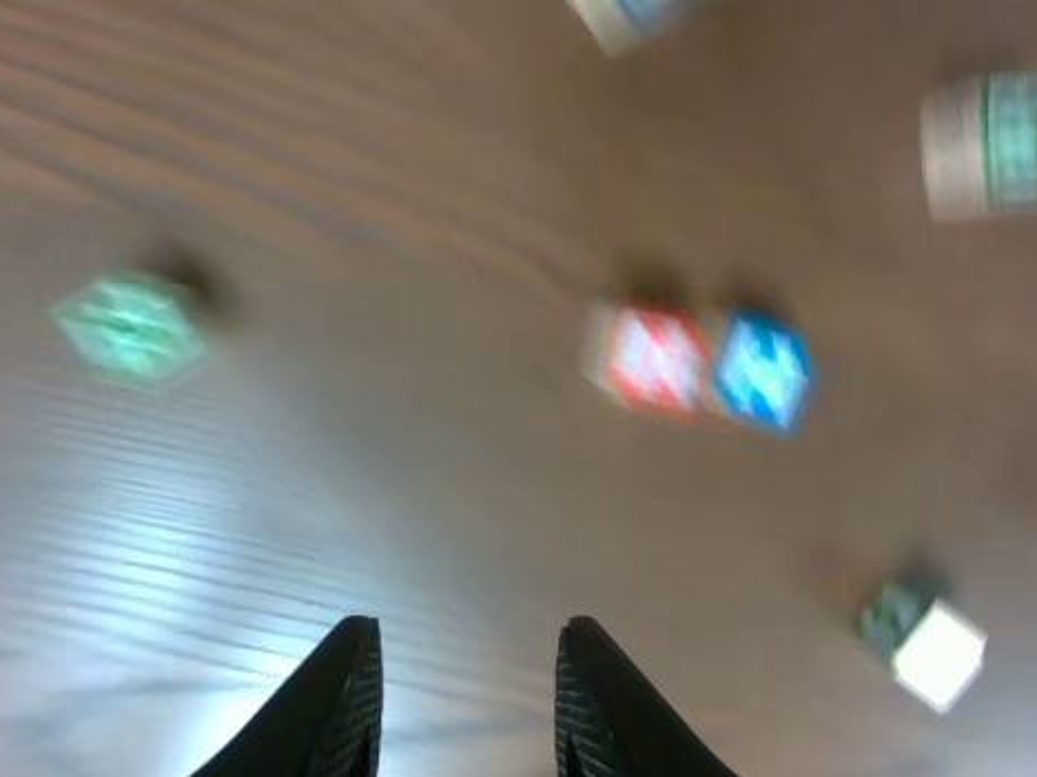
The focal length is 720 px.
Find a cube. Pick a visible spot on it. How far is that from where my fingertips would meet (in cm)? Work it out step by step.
Where the fingertips would meet: at (454, 653), depth ~ 9.5 cm
Cube: at (125, 322), depth ~ 24.4 cm
Ahead = object depth - fingertip depth = 24.4 - 9.5 = 14.9 cm
Right of the fingertips ~ -11.3 cm
Down from the fingertips ~ -6.0 cm
Total distance = sqrt(ahead**2 + right**2 + down**2) = sqrt(14.9**2 + (-11.3)**2 + (-6.0)**2) = 19.6 cm
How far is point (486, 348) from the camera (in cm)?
28.7
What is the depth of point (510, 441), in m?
0.29
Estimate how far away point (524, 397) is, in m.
0.29
